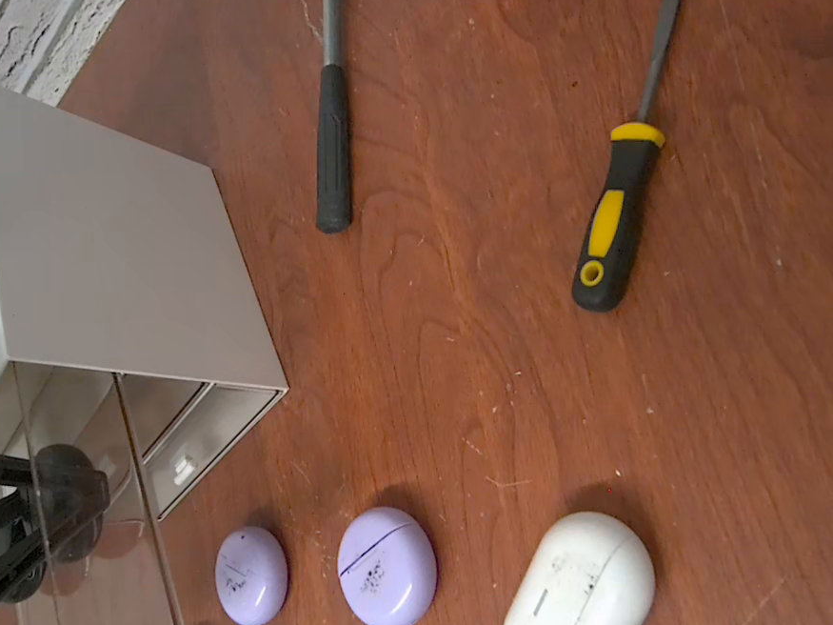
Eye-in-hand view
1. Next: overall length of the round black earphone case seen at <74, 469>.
The true length of the round black earphone case seen at <74, 469>, not its pixel size, is 1.9in.
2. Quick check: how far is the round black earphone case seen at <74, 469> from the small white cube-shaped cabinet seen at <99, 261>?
The Euclidean distance from the round black earphone case seen at <74, 469> to the small white cube-shaped cabinet seen at <99, 261> measures 4.1in.
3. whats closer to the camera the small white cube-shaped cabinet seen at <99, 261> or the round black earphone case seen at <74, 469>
In the comparison between the small white cube-shaped cabinet seen at <99, 261> and the round black earphone case seen at <74, 469>, the closer to the camera is the round black earphone case.
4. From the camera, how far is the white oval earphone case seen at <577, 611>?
The white oval earphone case seen at <577, 611> sits 8.3in from the camera.
